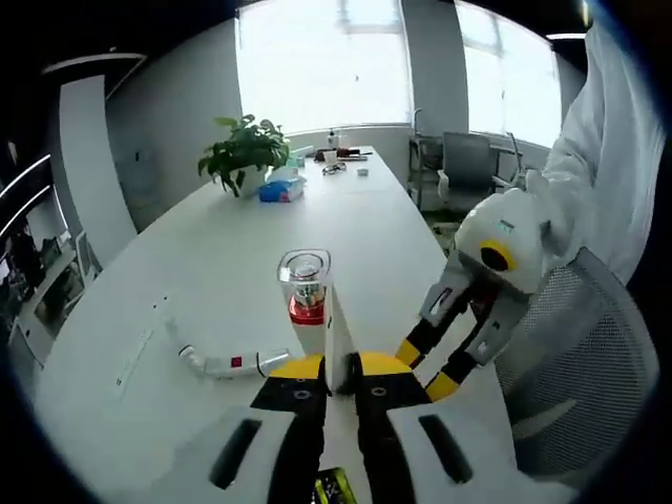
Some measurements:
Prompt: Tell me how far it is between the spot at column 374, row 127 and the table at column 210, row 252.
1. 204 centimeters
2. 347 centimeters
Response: 1

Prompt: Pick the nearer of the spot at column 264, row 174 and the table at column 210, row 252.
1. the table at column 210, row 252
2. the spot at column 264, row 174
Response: 1

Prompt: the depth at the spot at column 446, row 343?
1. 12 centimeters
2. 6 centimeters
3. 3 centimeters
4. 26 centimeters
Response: 4

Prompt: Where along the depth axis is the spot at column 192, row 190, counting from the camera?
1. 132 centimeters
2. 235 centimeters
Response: 2

